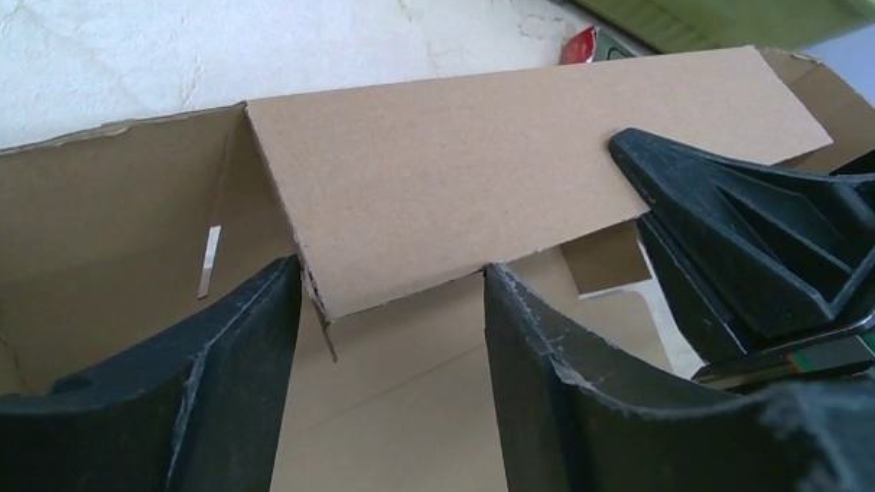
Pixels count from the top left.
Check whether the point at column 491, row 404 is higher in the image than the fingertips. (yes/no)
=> no
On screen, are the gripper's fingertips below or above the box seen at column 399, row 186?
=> below
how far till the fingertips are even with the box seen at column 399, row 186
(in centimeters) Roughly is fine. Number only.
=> 2
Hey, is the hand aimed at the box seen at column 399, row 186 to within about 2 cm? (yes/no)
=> yes
